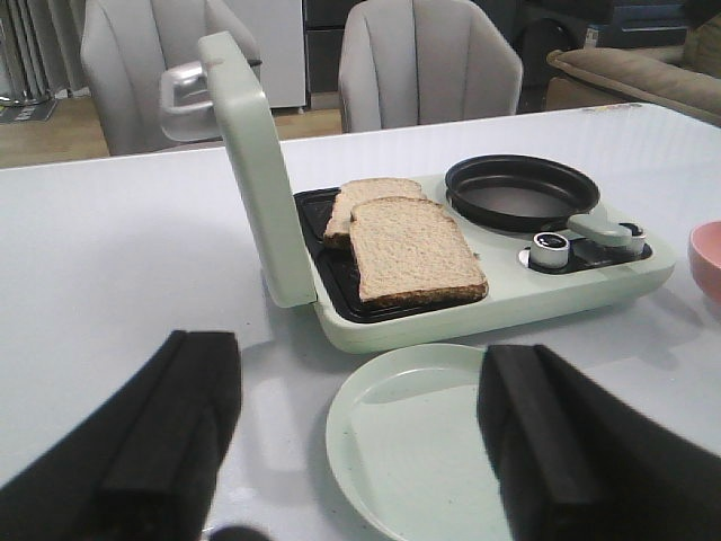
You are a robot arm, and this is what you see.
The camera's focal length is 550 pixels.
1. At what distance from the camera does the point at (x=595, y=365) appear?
18.9 inches
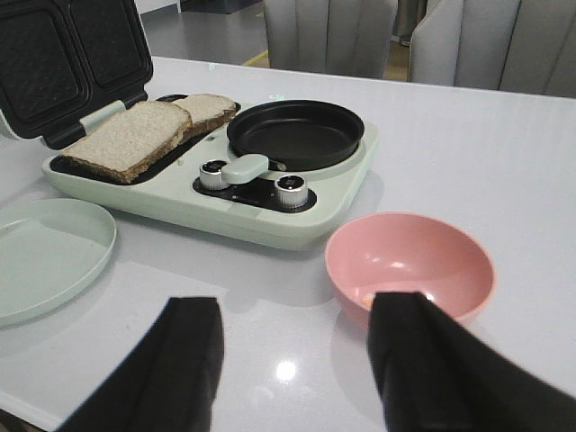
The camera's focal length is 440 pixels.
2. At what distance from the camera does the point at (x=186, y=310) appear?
3.9 inches
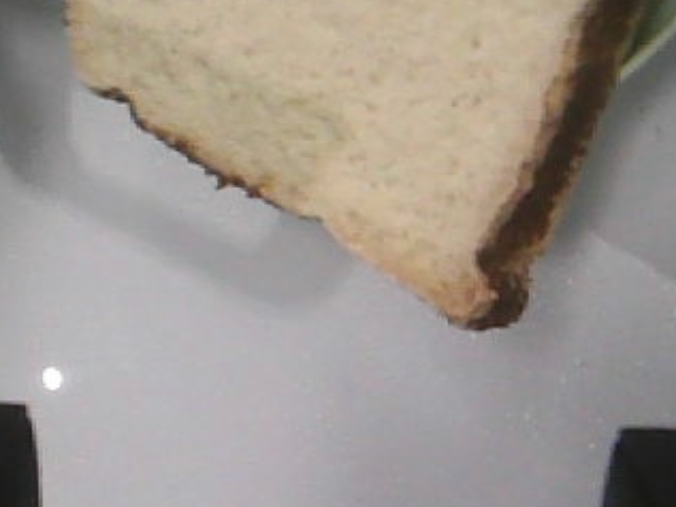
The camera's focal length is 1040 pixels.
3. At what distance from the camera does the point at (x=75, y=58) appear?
9.6 inches
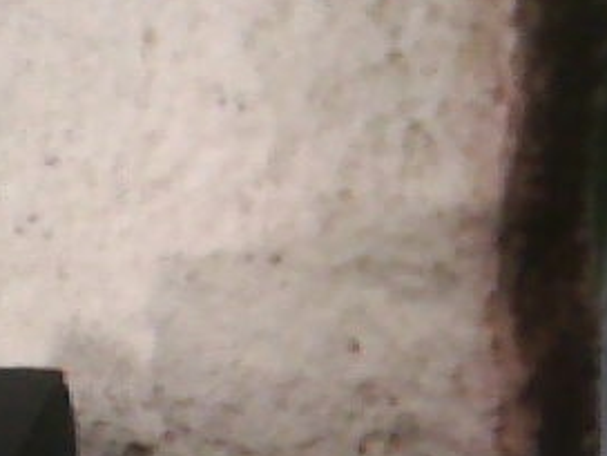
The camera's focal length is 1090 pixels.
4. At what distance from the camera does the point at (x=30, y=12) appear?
5.1 inches
